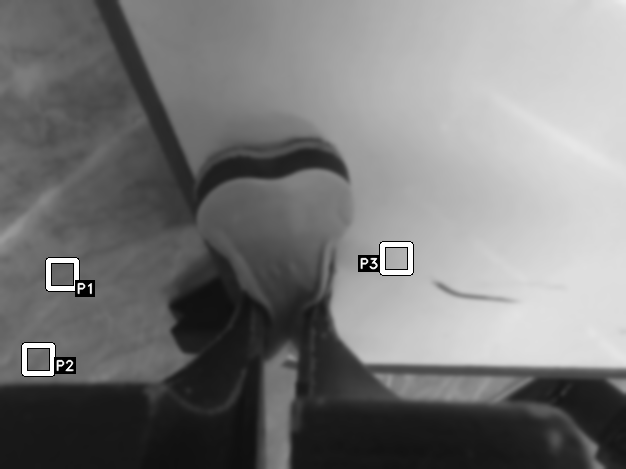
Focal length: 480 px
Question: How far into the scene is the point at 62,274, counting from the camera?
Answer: 15.5 cm

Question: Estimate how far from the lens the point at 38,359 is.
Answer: 16.4 cm

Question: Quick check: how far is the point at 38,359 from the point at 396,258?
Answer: 12.9 cm

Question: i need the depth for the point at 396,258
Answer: 15.0 cm

